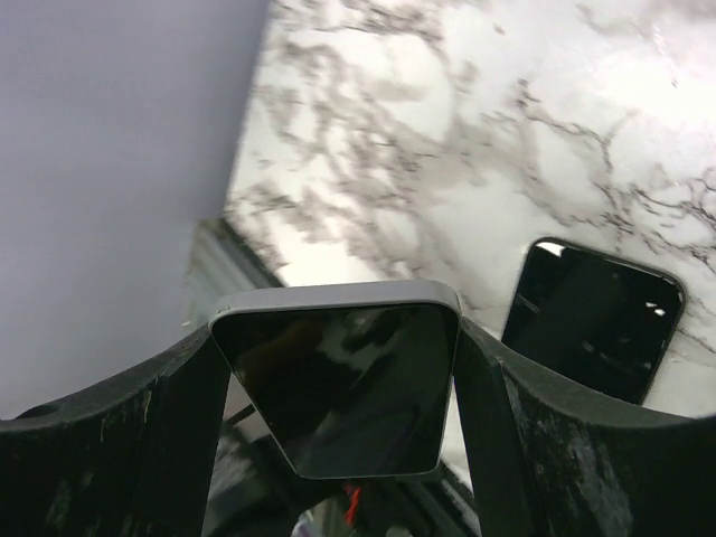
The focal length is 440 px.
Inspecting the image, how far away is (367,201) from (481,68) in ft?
0.374

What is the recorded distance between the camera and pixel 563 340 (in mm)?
216

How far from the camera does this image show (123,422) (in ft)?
0.261

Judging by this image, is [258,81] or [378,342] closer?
[378,342]

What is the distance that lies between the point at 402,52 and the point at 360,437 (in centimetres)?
23.4

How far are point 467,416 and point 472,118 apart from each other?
18.0 cm

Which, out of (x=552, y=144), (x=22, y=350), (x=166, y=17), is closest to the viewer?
(x=552, y=144)

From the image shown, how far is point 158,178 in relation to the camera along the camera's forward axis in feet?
1.445

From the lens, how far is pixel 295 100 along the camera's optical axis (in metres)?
0.359

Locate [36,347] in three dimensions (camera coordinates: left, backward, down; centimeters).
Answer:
(34.6, -46.3, 8.1)

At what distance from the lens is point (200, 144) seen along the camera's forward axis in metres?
0.446

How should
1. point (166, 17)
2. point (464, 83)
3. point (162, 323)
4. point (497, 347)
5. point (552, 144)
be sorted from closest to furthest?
point (497, 347), point (552, 144), point (464, 83), point (166, 17), point (162, 323)

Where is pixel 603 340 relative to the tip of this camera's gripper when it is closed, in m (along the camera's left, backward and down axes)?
(-0.118, -0.052, 0.013)

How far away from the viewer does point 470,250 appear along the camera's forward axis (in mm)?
257

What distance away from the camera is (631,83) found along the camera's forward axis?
19.1cm

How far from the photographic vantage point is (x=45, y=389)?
49.9cm

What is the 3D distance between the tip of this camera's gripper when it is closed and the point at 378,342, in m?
0.027

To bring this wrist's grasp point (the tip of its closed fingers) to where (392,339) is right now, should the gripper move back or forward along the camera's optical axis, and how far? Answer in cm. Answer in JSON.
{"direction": "back", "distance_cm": 2.6}

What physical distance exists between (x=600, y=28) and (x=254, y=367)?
0.684 feet

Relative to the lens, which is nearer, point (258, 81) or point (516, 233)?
point (516, 233)

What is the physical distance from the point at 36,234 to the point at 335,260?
11.22 inches

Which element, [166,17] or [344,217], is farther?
[166,17]

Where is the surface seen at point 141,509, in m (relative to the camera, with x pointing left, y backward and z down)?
(0.043, -0.085, 0.047)

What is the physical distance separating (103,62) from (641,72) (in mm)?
380

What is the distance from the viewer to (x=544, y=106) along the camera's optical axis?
21.9 cm

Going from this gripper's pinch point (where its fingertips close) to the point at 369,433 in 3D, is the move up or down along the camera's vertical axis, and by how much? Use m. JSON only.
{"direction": "down", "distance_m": 0.038}

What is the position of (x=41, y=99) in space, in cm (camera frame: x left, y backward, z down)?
(25.3, -34.4, -13.6)
